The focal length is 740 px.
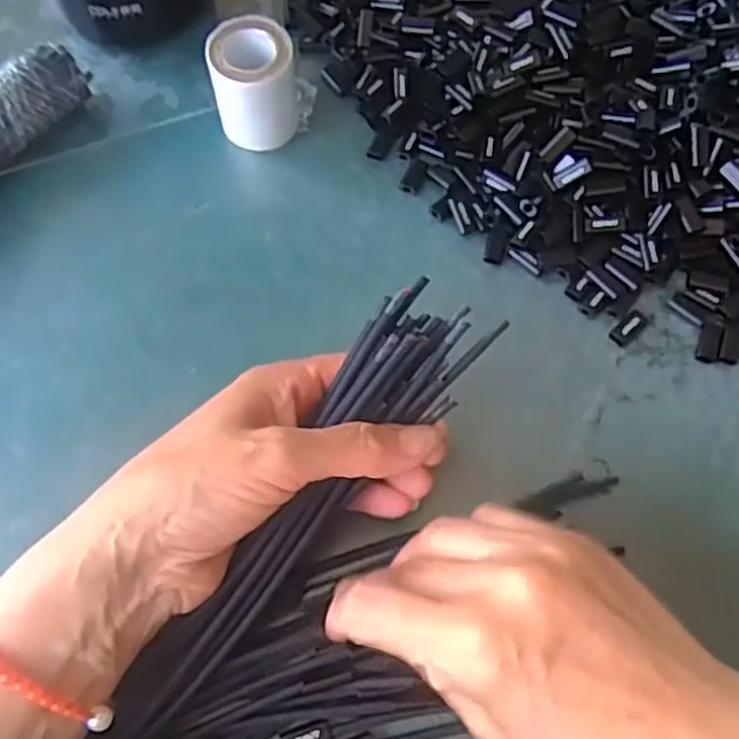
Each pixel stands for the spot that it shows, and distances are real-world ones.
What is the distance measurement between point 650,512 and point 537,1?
0.886 ft

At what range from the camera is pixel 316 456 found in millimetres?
254

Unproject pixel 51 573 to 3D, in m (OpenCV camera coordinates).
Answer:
(-0.101, 0.065, 0.235)

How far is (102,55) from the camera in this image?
16.54 inches

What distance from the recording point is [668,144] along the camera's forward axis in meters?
0.358

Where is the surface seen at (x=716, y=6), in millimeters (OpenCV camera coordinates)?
(187, -195, 395)

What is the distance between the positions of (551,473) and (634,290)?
10.2cm

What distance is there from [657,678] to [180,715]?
0.564 ft

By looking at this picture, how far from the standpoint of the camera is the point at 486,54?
0.386m

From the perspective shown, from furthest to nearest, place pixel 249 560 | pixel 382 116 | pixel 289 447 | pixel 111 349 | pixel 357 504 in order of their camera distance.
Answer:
pixel 382 116 → pixel 111 349 → pixel 357 504 → pixel 249 560 → pixel 289 447

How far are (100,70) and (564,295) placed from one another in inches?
11.14

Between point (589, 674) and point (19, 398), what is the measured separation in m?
0.273

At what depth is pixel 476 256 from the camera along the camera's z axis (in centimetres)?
37.3

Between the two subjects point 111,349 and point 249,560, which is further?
point 111,349

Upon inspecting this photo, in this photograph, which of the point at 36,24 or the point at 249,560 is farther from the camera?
the point at 36,24

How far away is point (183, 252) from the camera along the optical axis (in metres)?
0.370

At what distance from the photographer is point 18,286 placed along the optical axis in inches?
14.16

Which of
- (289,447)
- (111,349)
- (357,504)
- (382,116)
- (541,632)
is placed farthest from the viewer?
(382,116)

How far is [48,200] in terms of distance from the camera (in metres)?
0.384

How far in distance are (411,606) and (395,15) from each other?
0.318m

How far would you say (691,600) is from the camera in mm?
309

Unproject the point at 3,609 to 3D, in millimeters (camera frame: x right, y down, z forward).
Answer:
(-116, 76, 233)

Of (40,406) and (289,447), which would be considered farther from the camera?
(40,406)
